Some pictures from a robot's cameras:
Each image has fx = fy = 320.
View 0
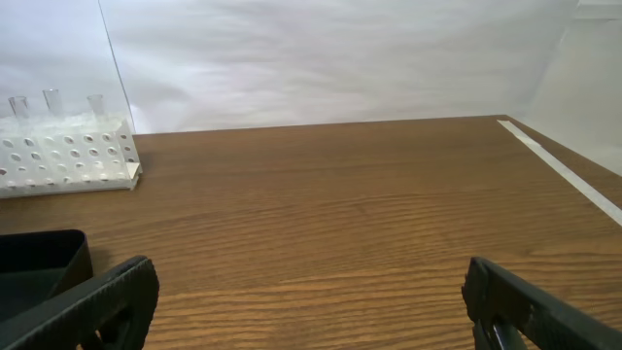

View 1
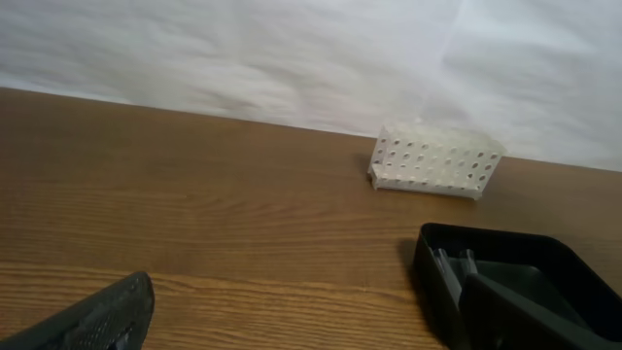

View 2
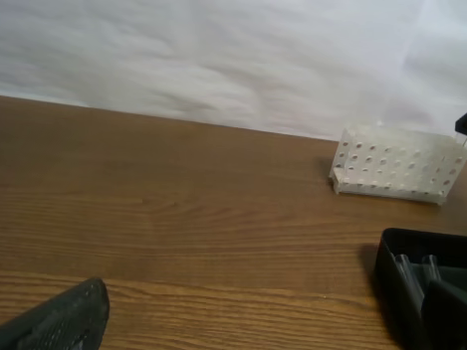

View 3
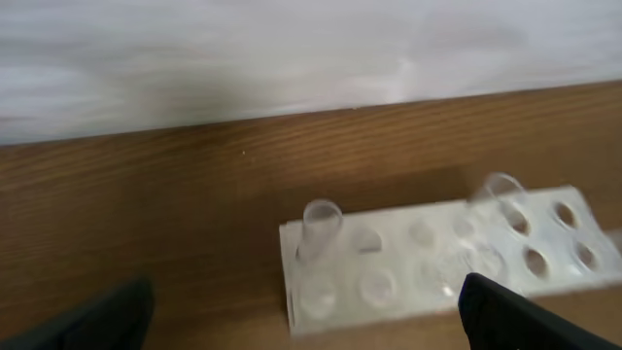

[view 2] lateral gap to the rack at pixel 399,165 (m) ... right: 0.187
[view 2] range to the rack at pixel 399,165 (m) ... 0.465
